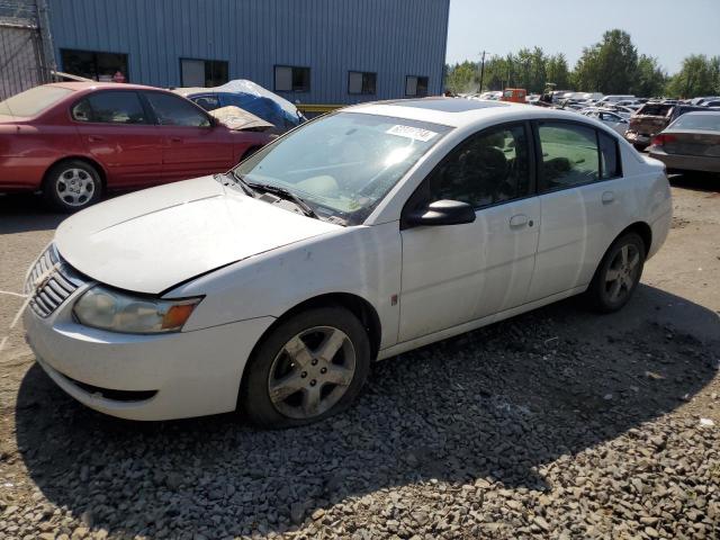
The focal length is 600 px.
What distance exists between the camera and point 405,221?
10.5 ft

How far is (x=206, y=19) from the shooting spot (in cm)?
1864

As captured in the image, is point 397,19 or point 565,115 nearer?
point 565,115

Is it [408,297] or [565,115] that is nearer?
[408,297]

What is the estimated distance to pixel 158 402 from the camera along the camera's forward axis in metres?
2.66

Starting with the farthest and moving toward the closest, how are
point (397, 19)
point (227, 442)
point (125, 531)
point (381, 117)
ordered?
point (397, 19), point (381, 117), point (227, 442), point (125, 531)

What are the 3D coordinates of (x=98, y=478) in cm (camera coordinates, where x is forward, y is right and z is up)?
(261, -113, -90)

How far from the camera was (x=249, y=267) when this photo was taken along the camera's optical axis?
8.91 feet

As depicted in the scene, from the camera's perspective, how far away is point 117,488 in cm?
257

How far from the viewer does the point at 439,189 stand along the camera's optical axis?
3.38 m

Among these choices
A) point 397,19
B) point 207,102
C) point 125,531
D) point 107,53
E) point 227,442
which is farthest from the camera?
point 397,19

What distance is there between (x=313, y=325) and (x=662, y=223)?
3501mm

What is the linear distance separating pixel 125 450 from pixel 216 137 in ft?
20.2

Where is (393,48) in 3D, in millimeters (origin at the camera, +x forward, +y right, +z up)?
(23797, 1308, 8716)

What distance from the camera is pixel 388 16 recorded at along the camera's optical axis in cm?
2312

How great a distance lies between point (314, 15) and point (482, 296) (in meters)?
19.7

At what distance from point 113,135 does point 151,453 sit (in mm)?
5533

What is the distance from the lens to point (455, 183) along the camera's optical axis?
349 cm

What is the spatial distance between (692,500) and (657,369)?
1.40 m

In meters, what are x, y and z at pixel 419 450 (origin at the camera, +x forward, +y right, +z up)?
(2.98, 0.29, -0.89)

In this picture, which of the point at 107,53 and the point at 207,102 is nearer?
the point at 207,102

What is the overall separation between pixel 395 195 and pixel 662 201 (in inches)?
113

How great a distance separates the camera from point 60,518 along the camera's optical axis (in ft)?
7.85
